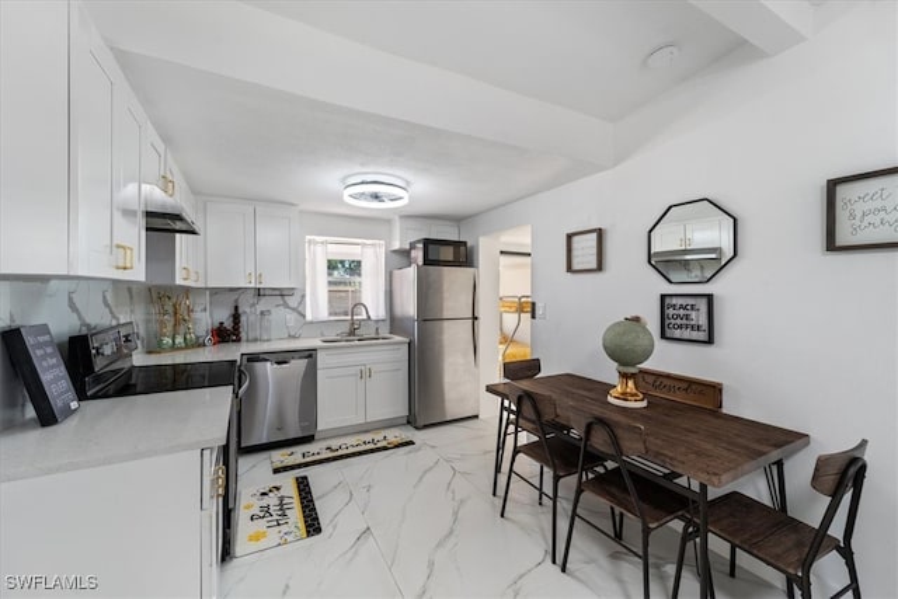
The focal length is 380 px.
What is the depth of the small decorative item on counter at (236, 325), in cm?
357.8
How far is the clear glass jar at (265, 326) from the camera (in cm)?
368.6
